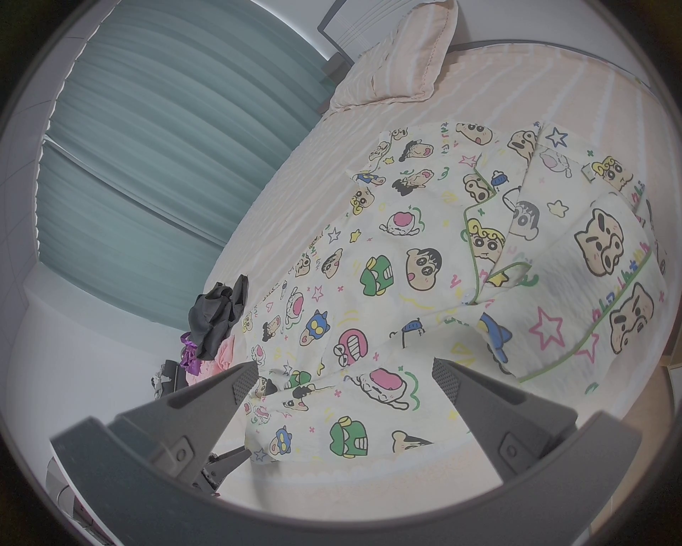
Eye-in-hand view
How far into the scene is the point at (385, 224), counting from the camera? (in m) 0.237 m
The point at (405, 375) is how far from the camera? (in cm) 14.0 cm
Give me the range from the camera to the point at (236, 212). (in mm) 1405 mm
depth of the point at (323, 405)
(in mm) 176 mm
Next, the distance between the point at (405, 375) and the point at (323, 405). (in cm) 10.2 cm
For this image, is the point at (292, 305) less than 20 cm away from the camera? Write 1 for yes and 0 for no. 0
